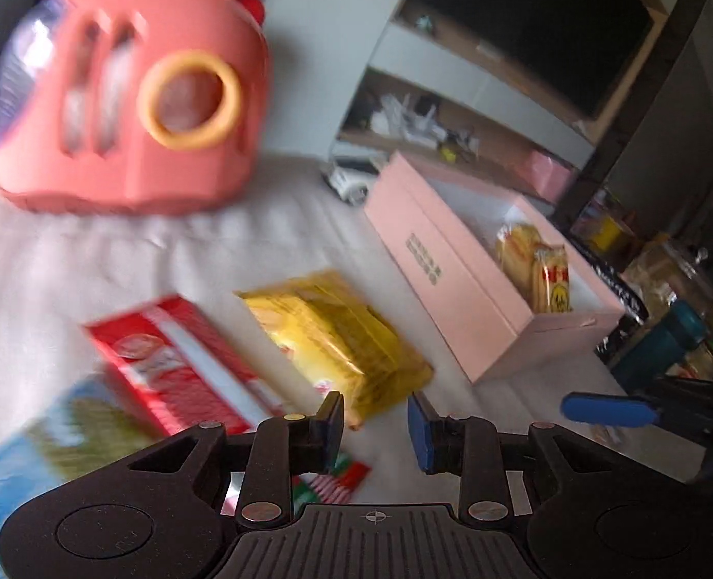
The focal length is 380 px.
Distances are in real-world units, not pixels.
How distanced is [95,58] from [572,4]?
7.310ft

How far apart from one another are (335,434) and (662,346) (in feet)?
1.744

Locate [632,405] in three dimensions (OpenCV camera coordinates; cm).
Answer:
(16.5, 6.8, 18.0)

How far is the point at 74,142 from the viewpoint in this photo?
0.566ft

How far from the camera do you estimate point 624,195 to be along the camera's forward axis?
272.6cm

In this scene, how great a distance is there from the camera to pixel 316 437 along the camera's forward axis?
9.7cm

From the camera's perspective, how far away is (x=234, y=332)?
201mm

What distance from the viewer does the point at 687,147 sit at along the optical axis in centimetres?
254.7

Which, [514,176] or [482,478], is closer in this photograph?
[482,478]

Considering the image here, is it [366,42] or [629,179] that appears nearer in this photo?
[366,42]

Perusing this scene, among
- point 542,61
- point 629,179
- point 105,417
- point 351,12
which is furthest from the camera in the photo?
point 629,179

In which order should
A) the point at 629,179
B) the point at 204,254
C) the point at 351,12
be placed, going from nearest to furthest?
the point at 204,254
the point at 351,12
the point at 629,179

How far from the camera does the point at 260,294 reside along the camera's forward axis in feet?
0.724

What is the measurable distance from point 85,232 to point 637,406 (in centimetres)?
36.0

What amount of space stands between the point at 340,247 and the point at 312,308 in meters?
0.112

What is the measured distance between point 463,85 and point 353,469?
174.0 centimetres

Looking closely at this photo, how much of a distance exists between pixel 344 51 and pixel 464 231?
126.6cm

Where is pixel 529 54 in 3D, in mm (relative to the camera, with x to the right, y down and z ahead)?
(876, -1239, 1579)

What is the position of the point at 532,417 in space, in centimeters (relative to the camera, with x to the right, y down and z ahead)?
(12.7, 9.2, 24.7)

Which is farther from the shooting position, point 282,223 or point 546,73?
point 546,73

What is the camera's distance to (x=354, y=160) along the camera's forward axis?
0.391 meters

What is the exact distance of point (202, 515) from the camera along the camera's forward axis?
2.18 inches

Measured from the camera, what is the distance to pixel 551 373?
0.984 ft
